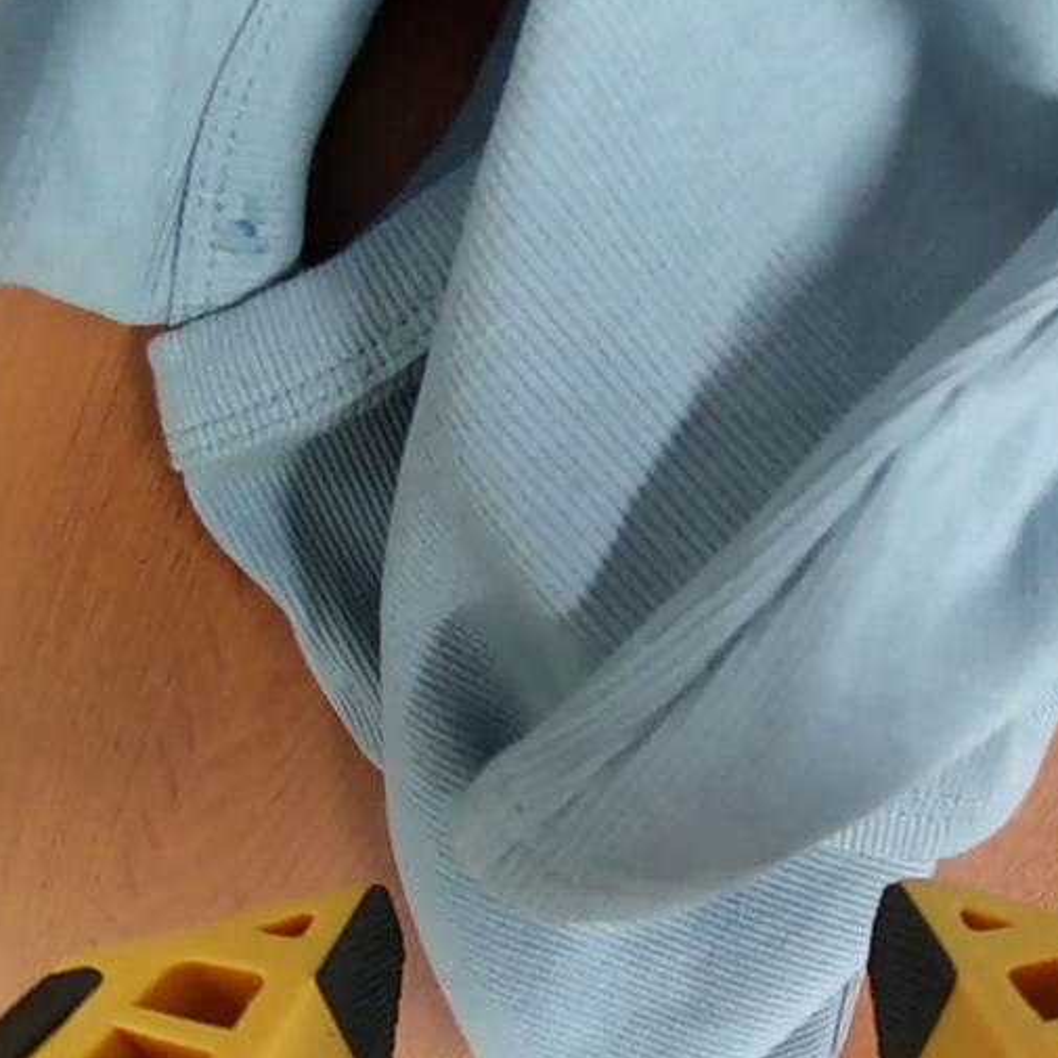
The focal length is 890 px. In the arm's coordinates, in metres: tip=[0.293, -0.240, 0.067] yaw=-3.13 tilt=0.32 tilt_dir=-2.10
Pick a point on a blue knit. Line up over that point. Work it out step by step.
Blue knit: at (830, 229)
Spot straight below the gripper: (644, 841)
Error right in the image ≈ 0.024 m
Error up in the image ≈ 0.076 m
Image right, in the arm's axes = (cos(yaw), sin(yaw)) = (cos(-3.13), sin(-3.13)) = (-1.000, -0.012)
Image up, in the arm's axes = (-sin(yaw), cos(yaw)) = (0.012, -1.000)
Move = error right * image right + error up * image up = 0.024 * (-1.000, -0.012) + 0.076 * (0.012, -1.000) = (-0.023, -0.076) m
Target = tip + move = (0.293, -0.240) + (-0.023, -0.076) = (0.270, -0.316) m
Length of the move = sqrt((-0.023)^2 + (-0.076)^2) = 0.079 m
Lined up before moving (within 0.02 m)? 0.079 >= 0.02, so no
